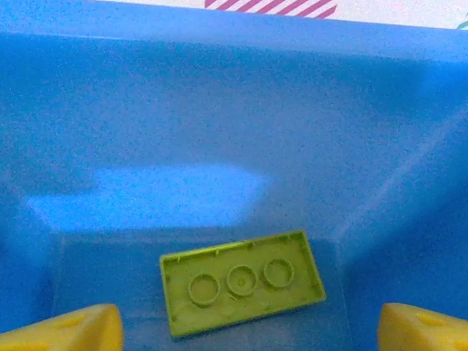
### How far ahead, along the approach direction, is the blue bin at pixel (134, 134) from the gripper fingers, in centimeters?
Around 2.8 cm forward.

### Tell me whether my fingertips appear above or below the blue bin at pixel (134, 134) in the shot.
The fingertips appear below the blue bin at pixel (134, 134) in the shot.

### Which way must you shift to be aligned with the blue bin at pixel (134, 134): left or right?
It's left for the blue bin at pixel (134, 134).

